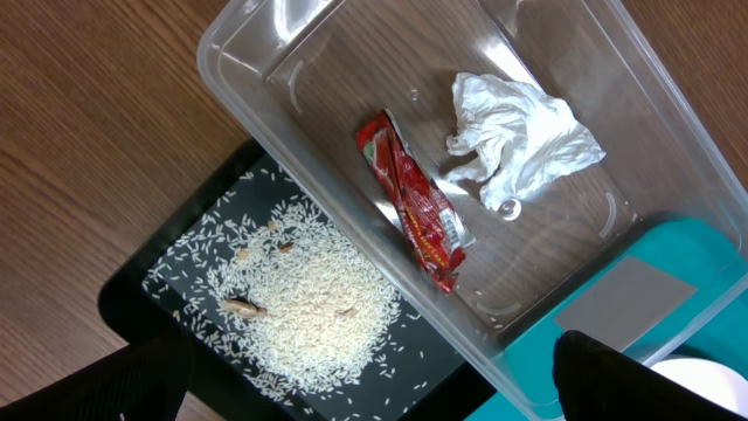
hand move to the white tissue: Right: 9.8 centimetres; up: 0.9 centimetres; forward: 17.3 centimetres.
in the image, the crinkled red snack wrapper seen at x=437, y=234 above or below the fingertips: Above.
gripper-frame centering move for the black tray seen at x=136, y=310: Left: 18.9 centimetres; down: 12.8 centimetres.
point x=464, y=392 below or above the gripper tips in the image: Below.
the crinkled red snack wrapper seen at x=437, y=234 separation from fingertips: 20.2 centimetres.
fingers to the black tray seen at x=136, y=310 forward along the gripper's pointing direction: 16.1 centimetres.
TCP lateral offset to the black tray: Left: 18.9 centimetres.
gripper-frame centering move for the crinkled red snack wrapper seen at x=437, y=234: Right: 4.7 centimetres; down: 7.1 centimetres.
